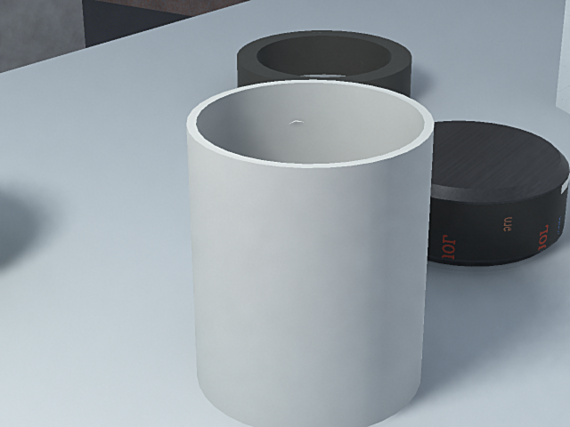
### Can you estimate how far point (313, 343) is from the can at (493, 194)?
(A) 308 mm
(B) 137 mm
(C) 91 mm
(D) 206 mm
B

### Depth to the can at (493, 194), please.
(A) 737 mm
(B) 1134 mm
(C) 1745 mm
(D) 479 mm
D

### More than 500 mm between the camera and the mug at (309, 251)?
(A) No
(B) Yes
A

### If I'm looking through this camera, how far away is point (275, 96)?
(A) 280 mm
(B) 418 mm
B

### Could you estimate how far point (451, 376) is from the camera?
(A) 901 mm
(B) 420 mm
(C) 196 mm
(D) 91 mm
B

